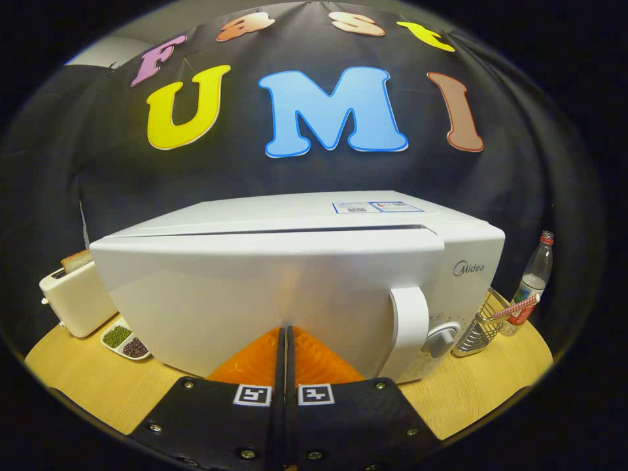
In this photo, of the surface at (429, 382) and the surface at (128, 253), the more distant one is the surface at (429, 382).
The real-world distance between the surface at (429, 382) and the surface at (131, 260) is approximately 14.8 in.
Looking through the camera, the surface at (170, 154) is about 18.6 in away.
